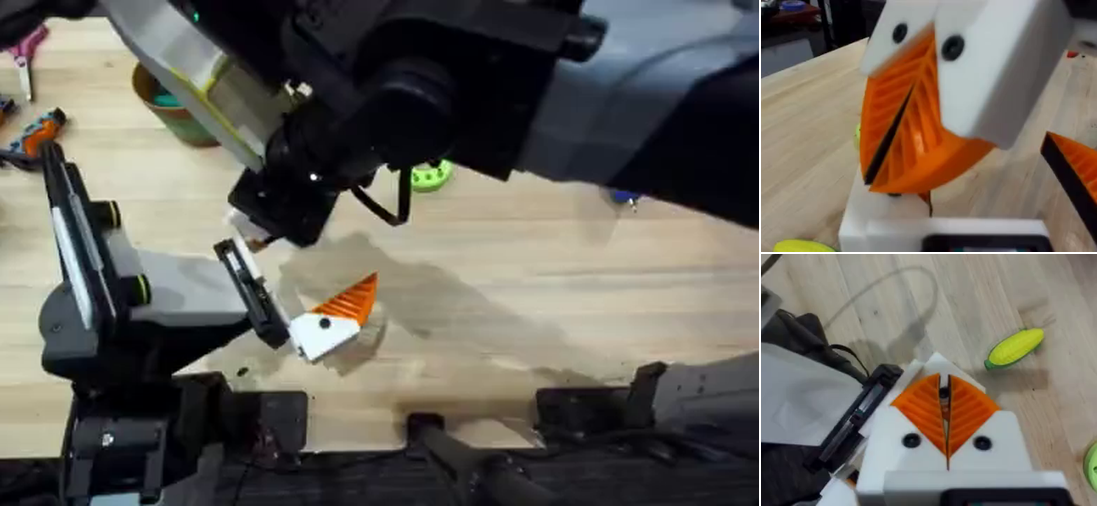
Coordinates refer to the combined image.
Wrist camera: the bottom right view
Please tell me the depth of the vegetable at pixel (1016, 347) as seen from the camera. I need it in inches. About 13.7 in.
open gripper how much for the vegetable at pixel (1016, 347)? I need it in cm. About 3.4 cm.
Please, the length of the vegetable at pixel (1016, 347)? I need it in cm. About 9.5 cm.
